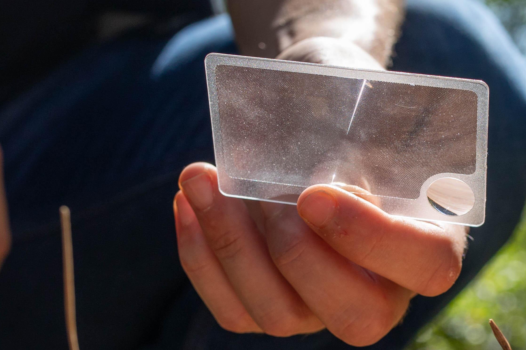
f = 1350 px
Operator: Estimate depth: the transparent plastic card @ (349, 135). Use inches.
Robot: 16.1in
